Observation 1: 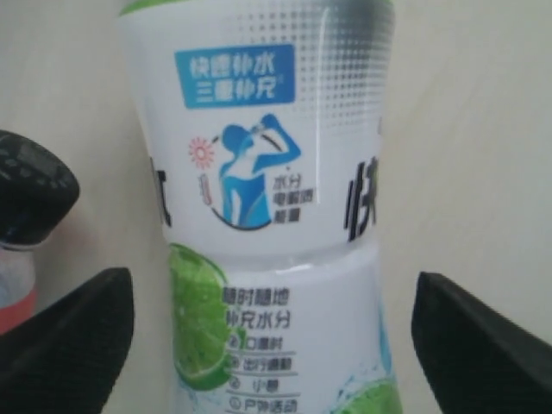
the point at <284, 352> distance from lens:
10 centimetres
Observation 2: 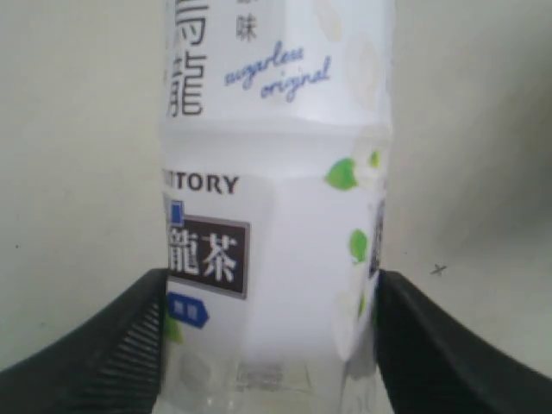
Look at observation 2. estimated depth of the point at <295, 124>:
9 centimetres
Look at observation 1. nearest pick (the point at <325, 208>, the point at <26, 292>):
The point at <325, 208>
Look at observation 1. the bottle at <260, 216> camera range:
9 centimetres
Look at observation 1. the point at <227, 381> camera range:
10 centimetres
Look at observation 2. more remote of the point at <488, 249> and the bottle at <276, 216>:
The point at <488, 249>
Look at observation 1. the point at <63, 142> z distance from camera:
15 centimetres
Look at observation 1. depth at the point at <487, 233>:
16 centimetres
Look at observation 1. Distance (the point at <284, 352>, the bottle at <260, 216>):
3 centimetres
